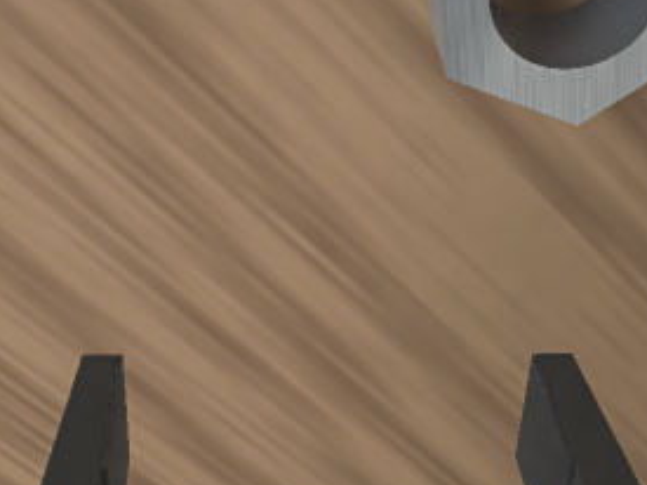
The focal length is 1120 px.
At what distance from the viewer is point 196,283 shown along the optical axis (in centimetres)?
21.2

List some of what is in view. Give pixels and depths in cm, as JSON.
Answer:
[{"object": "nut", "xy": [603, 27], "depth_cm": 17.3}]

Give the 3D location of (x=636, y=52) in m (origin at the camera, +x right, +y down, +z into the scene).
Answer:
(0.046, -0.028, 0.166)

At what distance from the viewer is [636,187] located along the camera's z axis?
0.20 metres

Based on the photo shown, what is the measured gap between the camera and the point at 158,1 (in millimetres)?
179

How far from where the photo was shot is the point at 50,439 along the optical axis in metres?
0.23

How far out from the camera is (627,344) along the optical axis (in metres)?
0.22

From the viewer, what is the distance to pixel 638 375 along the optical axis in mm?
229

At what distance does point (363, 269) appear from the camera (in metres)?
0.21

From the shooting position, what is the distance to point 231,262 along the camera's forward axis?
0.21 metres
